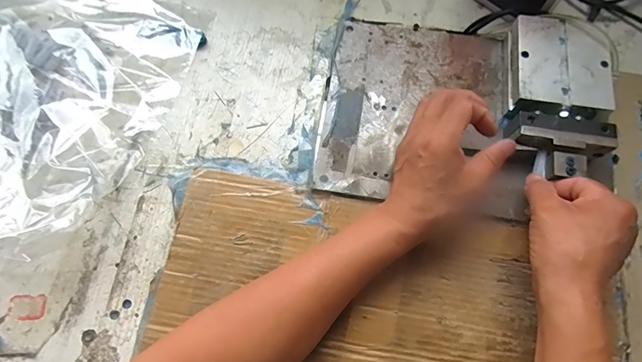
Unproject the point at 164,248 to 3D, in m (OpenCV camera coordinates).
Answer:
(-0.163, 0.071, 0.385)

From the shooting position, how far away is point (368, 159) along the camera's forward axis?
40.4 cm

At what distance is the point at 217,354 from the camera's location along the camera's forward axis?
0.284m

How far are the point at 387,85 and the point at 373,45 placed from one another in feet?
0.195

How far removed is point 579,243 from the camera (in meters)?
0.289

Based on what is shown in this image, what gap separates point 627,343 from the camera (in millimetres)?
343

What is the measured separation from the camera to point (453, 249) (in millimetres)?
370

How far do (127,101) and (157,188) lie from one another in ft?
0.401

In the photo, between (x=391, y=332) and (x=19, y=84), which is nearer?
(x=391, y=332)

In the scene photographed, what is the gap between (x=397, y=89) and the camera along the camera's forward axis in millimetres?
433

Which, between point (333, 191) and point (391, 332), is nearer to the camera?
point (391, 332)

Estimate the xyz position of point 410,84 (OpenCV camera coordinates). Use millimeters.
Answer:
(106, -113, 435)

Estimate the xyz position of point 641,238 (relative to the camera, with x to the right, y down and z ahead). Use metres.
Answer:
(0.327, 0.058, 0.377)

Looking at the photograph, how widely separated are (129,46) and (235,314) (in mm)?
367

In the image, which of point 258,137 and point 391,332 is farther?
point 258,137

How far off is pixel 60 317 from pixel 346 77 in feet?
1.288

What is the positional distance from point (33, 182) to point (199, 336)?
0.862 ft

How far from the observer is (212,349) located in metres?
0.284

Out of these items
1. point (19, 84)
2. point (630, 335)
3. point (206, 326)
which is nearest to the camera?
point (206, 326)

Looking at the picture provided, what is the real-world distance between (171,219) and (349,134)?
0.699 feet

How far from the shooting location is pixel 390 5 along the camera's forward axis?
490mm

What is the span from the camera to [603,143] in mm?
361

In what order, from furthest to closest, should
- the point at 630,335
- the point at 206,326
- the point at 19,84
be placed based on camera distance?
the point at 19,84 > the point at 630,335 > the point at 206,326
